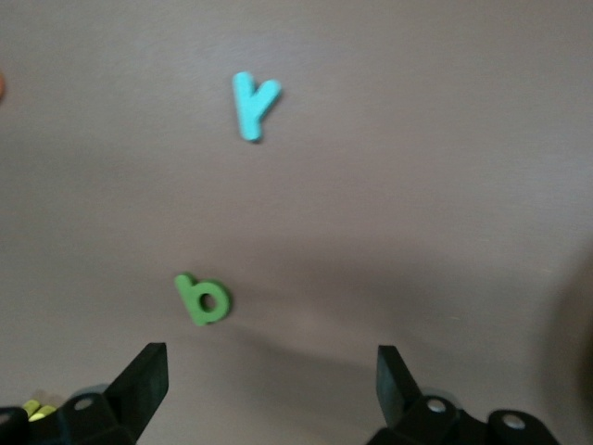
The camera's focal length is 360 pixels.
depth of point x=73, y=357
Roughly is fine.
22 cm

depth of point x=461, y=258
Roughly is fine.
20 cm

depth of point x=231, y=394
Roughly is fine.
22 cm

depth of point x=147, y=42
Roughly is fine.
19 cm

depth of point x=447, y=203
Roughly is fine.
20 cm

